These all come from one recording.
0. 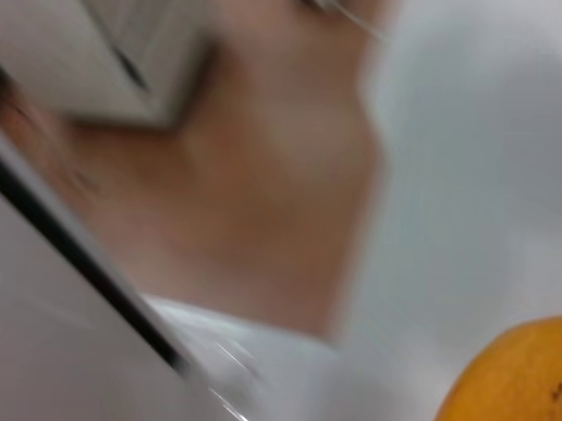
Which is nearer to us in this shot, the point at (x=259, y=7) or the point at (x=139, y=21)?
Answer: point at (x=139, y=21)
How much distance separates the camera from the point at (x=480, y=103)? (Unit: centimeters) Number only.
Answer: 38.6
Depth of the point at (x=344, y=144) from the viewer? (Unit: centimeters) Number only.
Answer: 115.4
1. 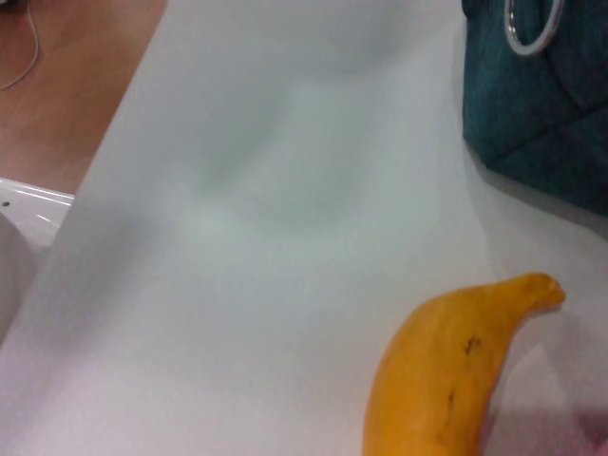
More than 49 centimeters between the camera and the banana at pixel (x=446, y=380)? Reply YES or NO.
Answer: NO
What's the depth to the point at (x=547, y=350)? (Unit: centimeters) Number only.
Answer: 23.8
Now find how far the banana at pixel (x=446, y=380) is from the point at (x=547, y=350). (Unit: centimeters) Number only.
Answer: 6.3
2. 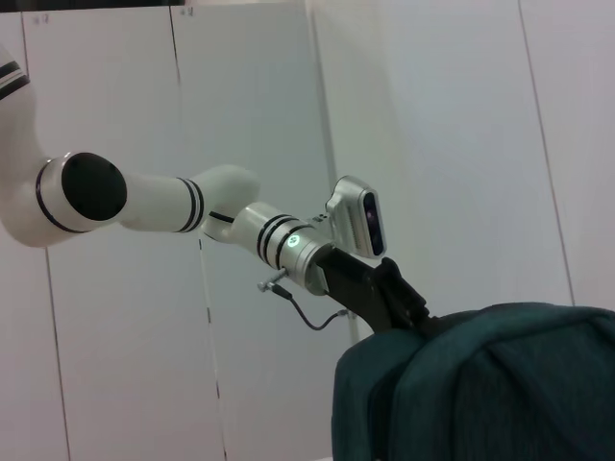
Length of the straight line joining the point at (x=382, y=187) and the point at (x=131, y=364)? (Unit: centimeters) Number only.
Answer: 72.2
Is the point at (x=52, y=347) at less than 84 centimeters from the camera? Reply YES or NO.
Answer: NO
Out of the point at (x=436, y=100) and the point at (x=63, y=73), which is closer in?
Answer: point at (x=436, y=100)
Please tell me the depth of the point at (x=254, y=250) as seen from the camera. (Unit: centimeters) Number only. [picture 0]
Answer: 109.8
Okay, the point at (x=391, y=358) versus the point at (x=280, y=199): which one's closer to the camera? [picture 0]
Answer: point at (x=391, y=358)
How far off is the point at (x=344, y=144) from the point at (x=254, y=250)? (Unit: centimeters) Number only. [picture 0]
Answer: 24.8
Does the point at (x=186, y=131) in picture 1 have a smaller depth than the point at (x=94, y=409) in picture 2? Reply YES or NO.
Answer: YES
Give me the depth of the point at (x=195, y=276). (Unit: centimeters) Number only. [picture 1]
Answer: 25.5
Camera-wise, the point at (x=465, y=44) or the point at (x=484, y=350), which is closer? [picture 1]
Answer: point at (x=484, y=350)
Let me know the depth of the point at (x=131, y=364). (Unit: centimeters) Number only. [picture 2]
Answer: 137.6
